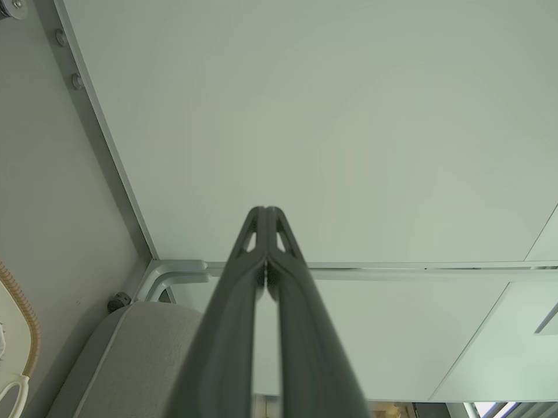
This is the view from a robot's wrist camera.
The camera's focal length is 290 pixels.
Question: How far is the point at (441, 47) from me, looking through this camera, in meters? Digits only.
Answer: 0.528

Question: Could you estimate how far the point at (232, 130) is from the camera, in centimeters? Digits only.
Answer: 64.1

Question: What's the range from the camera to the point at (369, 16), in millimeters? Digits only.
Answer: 500

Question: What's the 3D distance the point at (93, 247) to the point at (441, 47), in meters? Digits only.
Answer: 0.902

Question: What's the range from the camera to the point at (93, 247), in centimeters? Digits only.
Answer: 70.5

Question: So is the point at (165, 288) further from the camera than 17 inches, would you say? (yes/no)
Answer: yes

